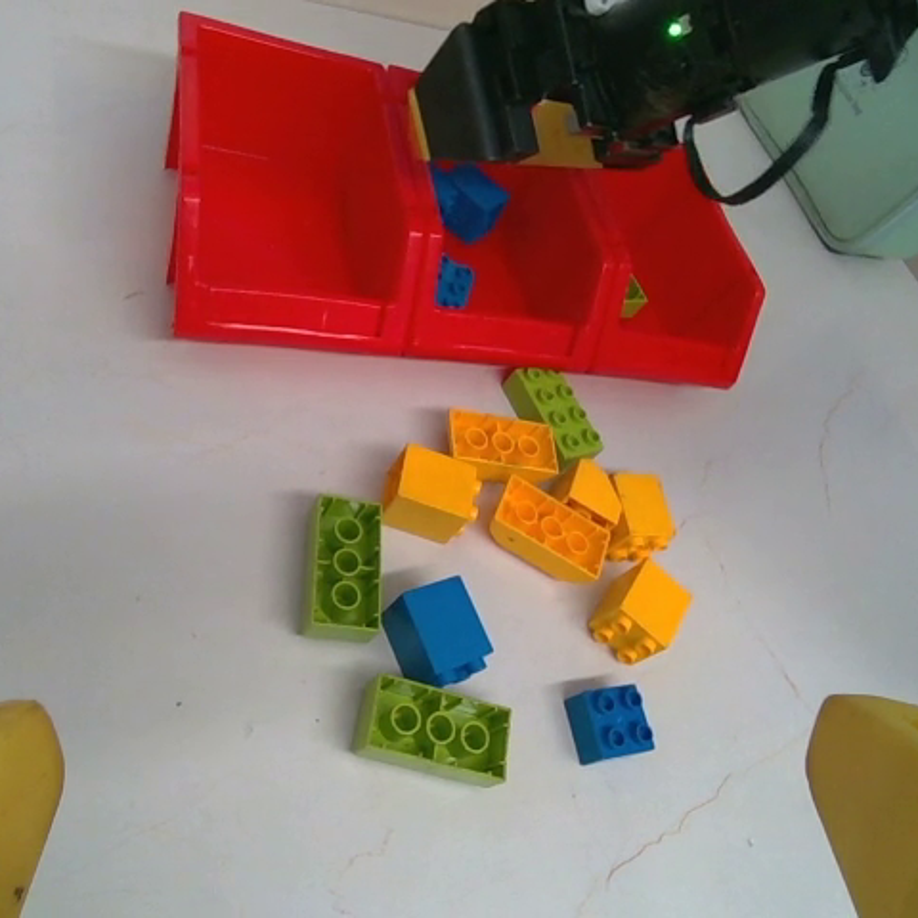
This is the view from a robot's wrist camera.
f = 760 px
Straight-line range from the fingertips to the larger blue brick at column 433, row 626: 24 centimetres.
